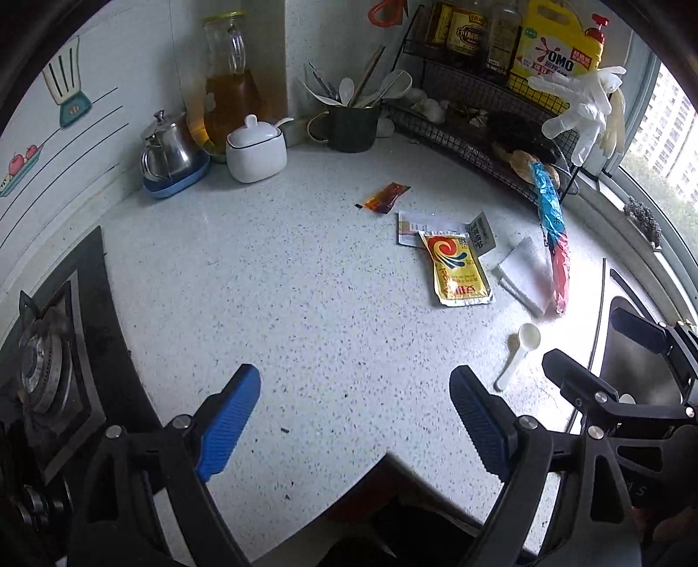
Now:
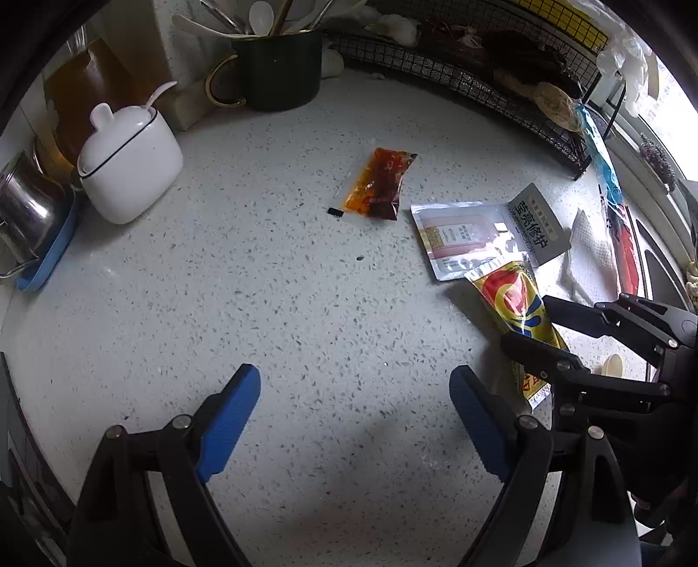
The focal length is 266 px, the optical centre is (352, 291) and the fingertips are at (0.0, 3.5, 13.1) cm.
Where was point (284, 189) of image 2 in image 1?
[337, 191]
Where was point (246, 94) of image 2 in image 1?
[329, 137]
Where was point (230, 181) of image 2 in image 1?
[309, 180]
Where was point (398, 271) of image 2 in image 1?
[380, 235]
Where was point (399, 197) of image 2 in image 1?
[393, 205]
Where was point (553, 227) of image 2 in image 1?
[489, 236]
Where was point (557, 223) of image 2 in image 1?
[490, 233]
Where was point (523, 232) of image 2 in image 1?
[469, 239]
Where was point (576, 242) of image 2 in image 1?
[517, 255]
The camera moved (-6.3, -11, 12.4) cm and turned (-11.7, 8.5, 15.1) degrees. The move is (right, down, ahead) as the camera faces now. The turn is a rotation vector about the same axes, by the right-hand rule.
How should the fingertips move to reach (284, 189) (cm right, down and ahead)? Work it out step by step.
In image 1: (337, 191)
Lens distortion: small
With the camera's turn undone = (337, 191) rotated by (11.7, -8.5, -15.1) degrees = (256, 134)
Disparity in y = 134 - 189 = -55 px
Pixels from centre = 134 - 291 = -157 px
Depth = (focal length * move down - pixels from centre * move ahead) / disparity = (266 * (-11) - (-157) * 12.4) / (-55) = (-2926 - (-1946.8)) / (-55) = -979.2 / (-55) = 17.8 cm
Right of the camera: about -4.9 cm
Down from the camera: about -7.4 cm
From the fingertips = (right, down, depth) - fingertips = (-4.9, -7.4, 17.8) - (0.0, 3.5, 13.1) = (-4.9, -10.9, 4.7) cm
Between the fingers? no
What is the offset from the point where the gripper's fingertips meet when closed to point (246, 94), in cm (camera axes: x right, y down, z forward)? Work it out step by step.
In image 1: (329, 137)
Lens distortion: too large to triangulate
Estimated depth: about 18.6 cm
Right of the camera: about -10.1 cm
Down from the camera: about -18.7 cm
From the fingertips = (right, down, depth) - fingertips = (-10.1, -18.7, 18.6) - (0.0, 3.5, 13.1) = (-10.1, -22.2, 5.5) cm
Between the fingers? no
